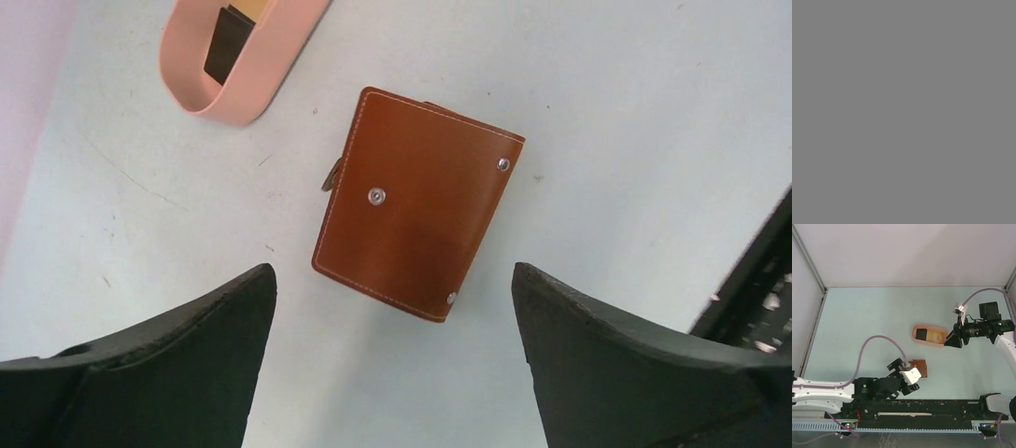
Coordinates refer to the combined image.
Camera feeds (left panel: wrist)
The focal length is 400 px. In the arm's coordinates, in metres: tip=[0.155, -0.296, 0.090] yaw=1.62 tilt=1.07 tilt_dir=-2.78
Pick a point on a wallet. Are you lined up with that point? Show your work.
Wallet: at (392, 271)
Spot straight below the gripper: (455, 272)
Offset right in the picture ~ -0.031 m
Offset up in the picture ~ 0.001 m
Picture right, in the arm's axes = (cos(yaw), sin(yaw)) = (cos(1.62), sin(1.62)) = (-0.049, 0.999)
Picture up, in the arm's axes = (-sin(yaw), cos(yaw)) = (-0.999, -0.049)
Move = offset right * picture right + offset up * picture up = -0.031 * (-0.049, 0.999) + 0.001 * (-0.999, -0.049) = (0.001, -0.031) m
Goal = tip + move = (0.155, -0.296) + (0.001, -0.031) = (0.156, -0.327) m
Distance to move = sqrt(0.001**2 + (-0.031)**2) = 0.031 m
Lined up (within 0.02 m)? 0.031 >= 0.02, so no
